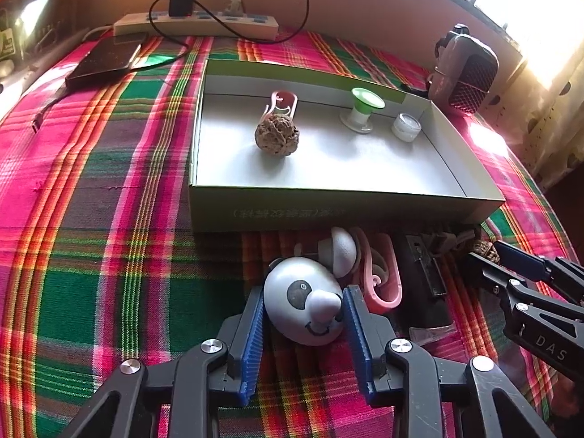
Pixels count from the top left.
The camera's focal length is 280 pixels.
Is the shallow green-rimmed box seen at column 343, row 176 farther from the camera than the white panda egg toy? Answer farther if so, closer if not.
Farther

In the image, to move the shallow green-rimmed box seen at column 343, row 176 to the white panda egg toy, is the direction down or up?
Down

Compared with 2cm, is the white panda egg toy wider?
Yes

